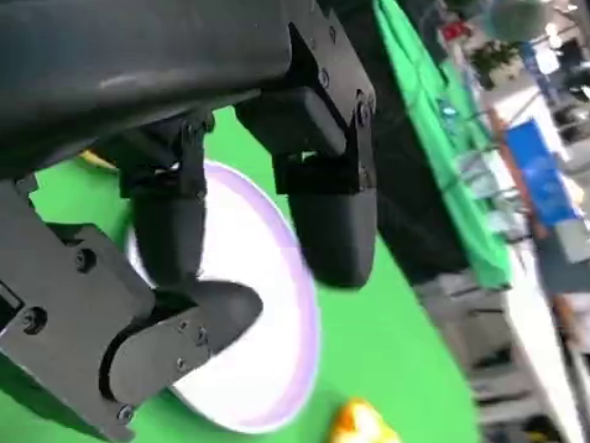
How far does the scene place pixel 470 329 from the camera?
2845 millimetres

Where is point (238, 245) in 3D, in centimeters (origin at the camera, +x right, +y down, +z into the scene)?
(-4.5, 1.9, 39.2)

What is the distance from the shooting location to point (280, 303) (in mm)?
410

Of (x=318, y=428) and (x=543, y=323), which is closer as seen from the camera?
(x=318, y=428)

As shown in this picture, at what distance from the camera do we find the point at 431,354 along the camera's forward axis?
674mm

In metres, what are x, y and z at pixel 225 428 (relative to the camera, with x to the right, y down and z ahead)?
(-0.044, 0.133, 0.314)

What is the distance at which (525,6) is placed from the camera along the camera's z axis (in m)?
1.32

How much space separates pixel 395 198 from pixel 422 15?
0.44 metres

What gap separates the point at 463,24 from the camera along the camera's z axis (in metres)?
5.00

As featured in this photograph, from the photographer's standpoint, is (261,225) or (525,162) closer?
(261,225)

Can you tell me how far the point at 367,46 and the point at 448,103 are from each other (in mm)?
281

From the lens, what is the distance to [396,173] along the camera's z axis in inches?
36.83

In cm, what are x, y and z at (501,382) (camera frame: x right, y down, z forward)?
(57.0, 44.8, 134.2)

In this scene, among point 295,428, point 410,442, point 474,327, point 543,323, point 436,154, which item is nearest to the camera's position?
point 295,428

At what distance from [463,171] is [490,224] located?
0.15 metres

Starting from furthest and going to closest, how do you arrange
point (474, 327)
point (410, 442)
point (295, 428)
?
point (474, 327) → point (410, 442) → point (295, 428)

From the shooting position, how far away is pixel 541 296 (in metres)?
1.66

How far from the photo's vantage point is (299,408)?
352 millimetres

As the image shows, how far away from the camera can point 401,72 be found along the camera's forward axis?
83.7 centimetres

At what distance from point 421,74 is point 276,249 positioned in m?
0.62

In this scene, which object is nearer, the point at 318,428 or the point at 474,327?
the point at 318,428

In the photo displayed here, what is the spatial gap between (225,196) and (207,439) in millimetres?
186

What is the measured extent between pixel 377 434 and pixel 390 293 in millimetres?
257
